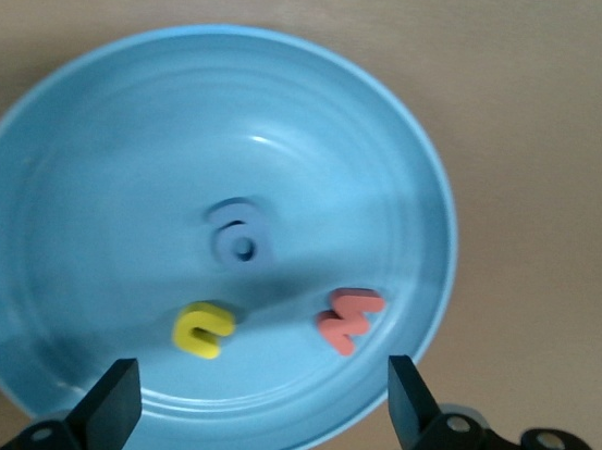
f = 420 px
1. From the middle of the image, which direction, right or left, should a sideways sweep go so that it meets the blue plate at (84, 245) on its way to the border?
left
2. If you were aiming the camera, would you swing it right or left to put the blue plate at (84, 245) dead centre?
left
